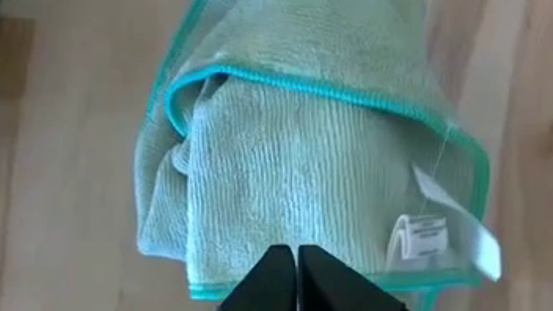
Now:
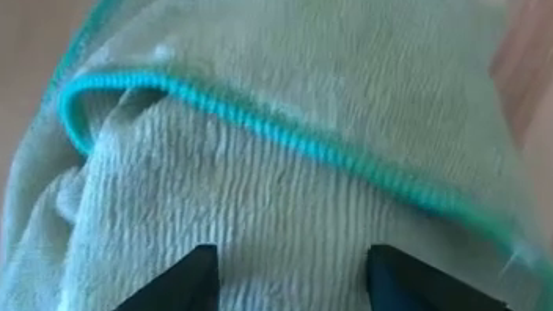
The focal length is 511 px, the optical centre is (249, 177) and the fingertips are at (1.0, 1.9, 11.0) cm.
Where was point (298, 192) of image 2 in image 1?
[309, 116]
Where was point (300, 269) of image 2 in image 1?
[318, 156]
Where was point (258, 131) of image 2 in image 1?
[280, 86]
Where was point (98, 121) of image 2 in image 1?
[190, 105]
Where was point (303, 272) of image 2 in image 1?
[320, 157]
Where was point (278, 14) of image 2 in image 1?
[280, 22]
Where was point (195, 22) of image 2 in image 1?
[235, 36]
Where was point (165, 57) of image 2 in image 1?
[222, 56]
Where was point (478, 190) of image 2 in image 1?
[409, 96]
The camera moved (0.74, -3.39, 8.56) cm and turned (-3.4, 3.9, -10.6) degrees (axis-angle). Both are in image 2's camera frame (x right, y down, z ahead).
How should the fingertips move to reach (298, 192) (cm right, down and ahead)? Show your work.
Same point in image 1: (309, 116)
Lens distortion: small
Without the rotation = (309, 116) rotated by (3.4, -3.9, 10.6) degrees = (287, 95)
Disparity in y = 95 - 192 = -97 px
Pixels from centre = 95 - 177 = -82 px
Depth = (focal length * move down - pixels from centre * move ahead) / disparity = (511 * (-3.39) - (-82) * 8.56) / (-97) = (-1732.29 - (-701.92)) / (-97) = -1030.37 / (-97) = 10.6 cm
Right of the camera = (x - centre x) * depth / focal length = (298 - 249) * 10.6 / 511 = 1.0 cm
Down from the camera = (y - centre y) * depth / focal length = (192 - 177) * 10.6 / 511 = 0.3 cm
From the fingertips = (right, down, depth) - fingertips = (1.0, 0.3, 10.6) - (1.0, 1.9, 11.0) = (0.0, -1.6, -0.4) cm
Between the fingers? maybe
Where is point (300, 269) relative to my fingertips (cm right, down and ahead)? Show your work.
Same point in image 1: (318, 156)
Lens distortion: small
Without the rotation = (318, 156) rotated by (3.4, -3.9, 10.6) degrees = (289, 136)
Disparity in y = 136 - 269 = -133 px
Pixels from centre = 136 - 177 = -41 px
Depth = (focal length * move down - pixels from centre * move ahead) / disparity = (511 * (-3.39) - (-41) * 8.56) / (-133) = (-1732.29 - (-350.96)) / (-133) = -1381.33 / (-133) = 10.4 cm
Right of the camera = (x - centre x) * depth / focal length = (300 - 249) * 10.4 / 511 = 1.0 cm
Down from the camera = (y - centre y) * depth / focal length = (269 - 177) * 10.4 / 511 = 1.9 cm
From the fingertips = (right, down, depth) - fingertips = (1.0, 1.9, 10.4) - (1.0, 1.9, 11.0) = (0.0, 0.0, -0.6) cm
Between the fingers? yes
